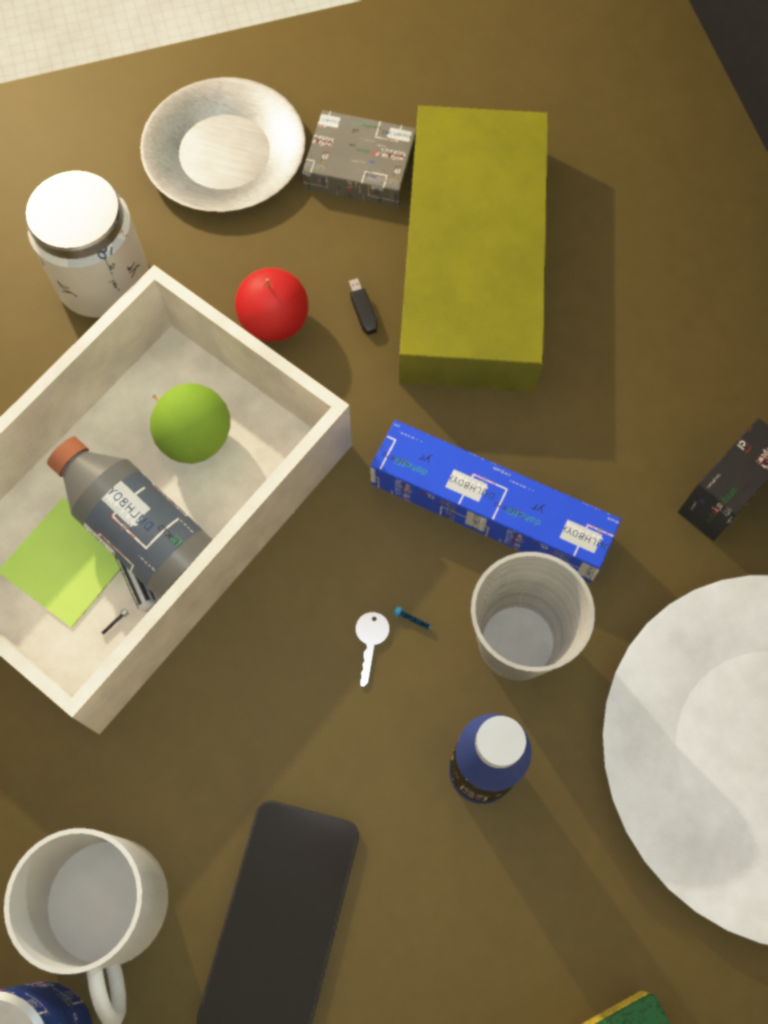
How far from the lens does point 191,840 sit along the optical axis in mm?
776

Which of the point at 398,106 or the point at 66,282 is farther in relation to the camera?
the point at 398,106

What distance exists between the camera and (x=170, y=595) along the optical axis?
76.3 centimetres

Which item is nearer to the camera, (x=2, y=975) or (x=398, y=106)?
(x=2, y=975)

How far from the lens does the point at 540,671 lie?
729 millimetres

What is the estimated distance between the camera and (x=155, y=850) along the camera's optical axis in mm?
774

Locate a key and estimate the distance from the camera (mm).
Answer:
(371,638), 825 mm

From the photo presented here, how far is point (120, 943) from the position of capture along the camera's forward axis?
67.1 cm

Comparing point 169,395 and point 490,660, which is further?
point 169,395

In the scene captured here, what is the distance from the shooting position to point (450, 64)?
3.362ft

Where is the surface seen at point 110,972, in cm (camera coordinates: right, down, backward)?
(-18.3, 30.9, -72.2)

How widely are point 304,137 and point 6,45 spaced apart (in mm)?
1442

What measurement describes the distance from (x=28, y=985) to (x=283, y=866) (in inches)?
7.12

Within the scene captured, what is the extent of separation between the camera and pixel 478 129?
935mm

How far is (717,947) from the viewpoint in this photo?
751 mm

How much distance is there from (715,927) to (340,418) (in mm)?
454

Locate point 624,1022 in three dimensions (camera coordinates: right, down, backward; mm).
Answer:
(158, 335, -706)

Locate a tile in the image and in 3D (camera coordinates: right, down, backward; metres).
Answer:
[61,565], at (-0.253, 0.042, -0.844)

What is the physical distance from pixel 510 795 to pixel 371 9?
29.58 inches
